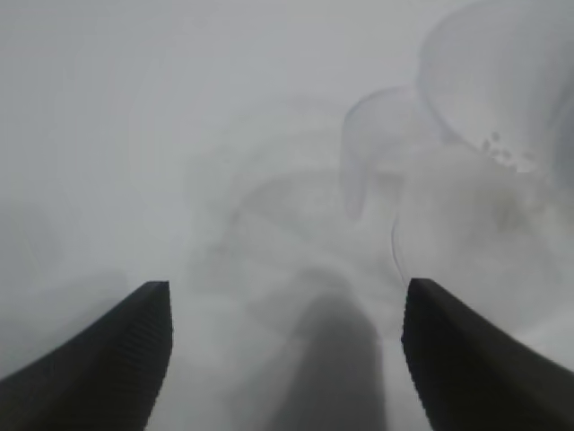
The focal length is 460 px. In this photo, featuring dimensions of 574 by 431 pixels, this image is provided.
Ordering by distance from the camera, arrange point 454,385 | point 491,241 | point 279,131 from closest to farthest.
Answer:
1. point 454,385
2. point 491,241
3. point 279,131

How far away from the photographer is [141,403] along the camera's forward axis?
101 mm

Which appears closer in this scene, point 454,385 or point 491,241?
point 454,385

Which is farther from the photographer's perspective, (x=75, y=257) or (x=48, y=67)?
(x=48, y=67)

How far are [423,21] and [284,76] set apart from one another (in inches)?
3.50

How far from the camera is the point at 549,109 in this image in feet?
0.70

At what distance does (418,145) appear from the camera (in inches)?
8.12

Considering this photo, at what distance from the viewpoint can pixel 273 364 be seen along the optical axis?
0.505 feet

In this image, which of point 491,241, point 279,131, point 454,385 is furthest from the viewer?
point 279,131

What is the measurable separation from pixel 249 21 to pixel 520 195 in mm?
181

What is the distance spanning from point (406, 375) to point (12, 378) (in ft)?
0.37

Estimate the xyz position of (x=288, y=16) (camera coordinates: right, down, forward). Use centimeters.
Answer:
(-0.3, -11.1, 27.7)

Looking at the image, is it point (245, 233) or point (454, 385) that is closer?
point (454, 385)

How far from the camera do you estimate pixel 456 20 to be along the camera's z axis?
261 mm

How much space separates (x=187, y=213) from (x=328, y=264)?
0.06m

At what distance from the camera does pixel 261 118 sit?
0.23 meters

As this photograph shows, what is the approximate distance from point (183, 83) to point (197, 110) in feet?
0.08

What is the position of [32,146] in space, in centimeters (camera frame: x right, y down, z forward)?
(-12.6, -2.7, 22.6)

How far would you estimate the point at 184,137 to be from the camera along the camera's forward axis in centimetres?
22.1

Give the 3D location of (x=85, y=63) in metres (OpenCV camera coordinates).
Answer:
(-0.117, -0.079, 0.264)

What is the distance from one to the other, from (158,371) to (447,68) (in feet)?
0.65

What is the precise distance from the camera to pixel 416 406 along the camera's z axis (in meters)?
0.14

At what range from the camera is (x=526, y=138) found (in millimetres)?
203
